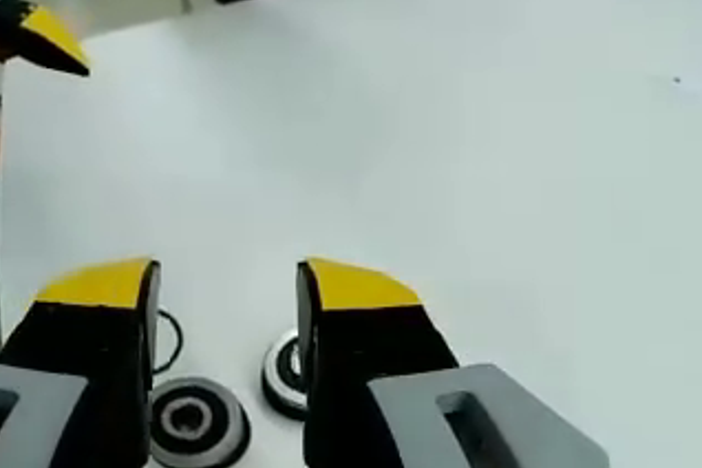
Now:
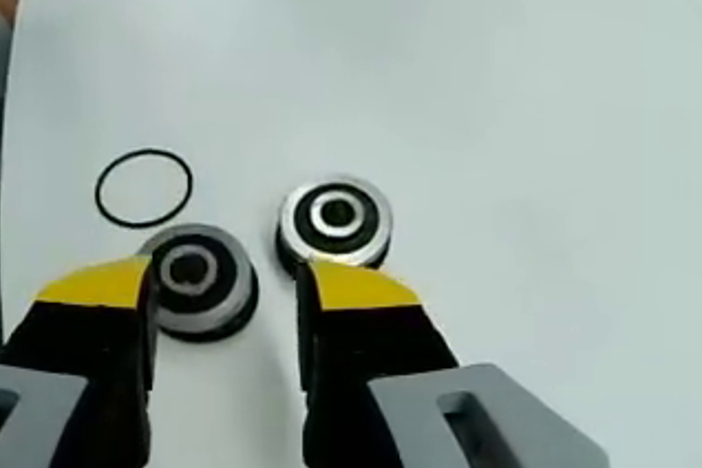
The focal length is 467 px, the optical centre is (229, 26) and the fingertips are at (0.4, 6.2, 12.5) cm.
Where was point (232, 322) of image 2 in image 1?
[227, 457]
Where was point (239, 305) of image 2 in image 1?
[233, 443]
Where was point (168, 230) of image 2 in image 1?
[165, 384]
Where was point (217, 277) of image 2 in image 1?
[212, 423]
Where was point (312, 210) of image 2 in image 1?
[292, 358]
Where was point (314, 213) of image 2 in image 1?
[294, 360]
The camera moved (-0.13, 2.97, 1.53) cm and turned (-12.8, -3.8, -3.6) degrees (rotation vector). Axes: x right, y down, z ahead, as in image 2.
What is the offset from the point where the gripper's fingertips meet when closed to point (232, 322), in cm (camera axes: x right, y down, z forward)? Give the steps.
Same point in image 1: (227, 457)
Lens distortion: too large to triangulate
Depth by eye ≈ 12.9 cm
Right of the camera ≈ 0.1 cm
Down from the camera ≈ 9.5 cm
From the fingertips = (right, down, depth) - fingertips = (0.1, 9.5, 12.9) - (0.4, 6.2, 12.5) = (-0.3, 3.3, 0.4) cm
Would closing now pinch that exact spot? no
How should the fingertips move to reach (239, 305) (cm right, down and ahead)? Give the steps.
Same point in image 1: (233, 443)
Lens distortion: too large to triangulate
Depth by eye ≈ 13.1 cm
Right of the camera ≈ 0.3 cm
Down from the camera ≈ 9.0 cm
From the fingertips = (right, down, depth) - fingertips = (0.3, 9.0, 13.1) - (0.4, 6.2, 12.5) = (-0.1, 2.8, 0.6) cm
Would closing now pinch that exact spot? no
